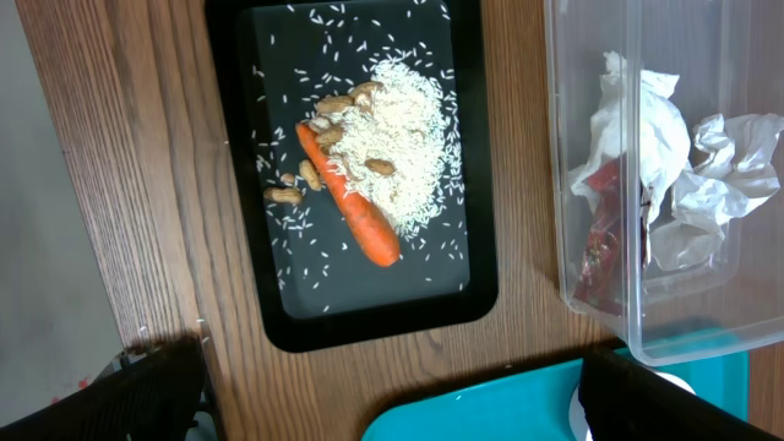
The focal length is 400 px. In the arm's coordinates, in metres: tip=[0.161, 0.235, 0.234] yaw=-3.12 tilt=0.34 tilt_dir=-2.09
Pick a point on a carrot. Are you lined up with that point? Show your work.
Carrot: pixel (374, 234)
Spot straight below the gripper: (340, 215)
Gap right in the image ≈ 0.025 m
Gap up in the image ≈ -0.013 m
Image right, in the arm's axes = (cos(yaw), sin(yaw)) = (cos(-3.12), sin(-3.12)) = (-1.000, -0.022)
Image up, in the arm's axes = (-sin(yaw), cos(yaw)) = (0.022, -1.000)
Move = gap right × image right + gap up × image up = 0.025 × (-1.000, -0.022) + (-0.013) × (0.022, -1.000) = (-0.025, 0.012) m
Goal = tip + move = (0.161, 0.235) + (-0.025, 0.012) = (0.136, 0.247) m
Length of the move = √((-0.025)² + 0.012²) = 0.028 m
Lined up (within 0.02 m)? 0.028 ≥ 0.02, so no
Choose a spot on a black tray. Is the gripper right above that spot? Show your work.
Black tray: pixel (414, 295)
Spot straight below the gripper: (340, 215)
Gap right in the image ≈ 0.064 m
Gap up in the image ≈ -0.072 m
Image right, in the arm's axes = (cos(yaw), sin(yaw)) = (cos(-3.12), sin(-3.12)) = (-1.000, -0.022)
Image up, in the arm's axes = (-sin(yaw), cos(yaw)) = (0.022, -1.000)
Move = gap right × image right + gap up × image up = 0.064 × (-1.000, -0.022) + (-0.072) × (0.022, -1.000) = (-0.066, 0.071) m
Goal = tip + move = (0.161, 0.235) + (-0.066, 0.071) = (0.095, 0.306) m
Length of the move = √((-0.066)² + 0.071²) = 0.097 m
Lined up (within 0.02 m)? 0.097 ≥ 0.02, so no
